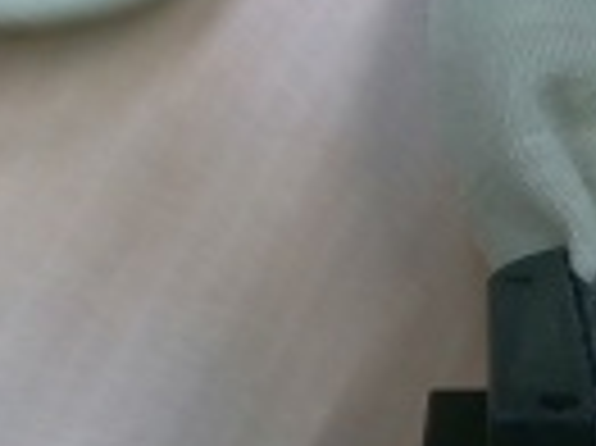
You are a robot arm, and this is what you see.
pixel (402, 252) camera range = 14 cm
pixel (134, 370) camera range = 15 cm
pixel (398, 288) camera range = 14 cm
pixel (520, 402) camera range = 8 cm
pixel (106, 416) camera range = 14 cm
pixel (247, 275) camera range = 15 cm
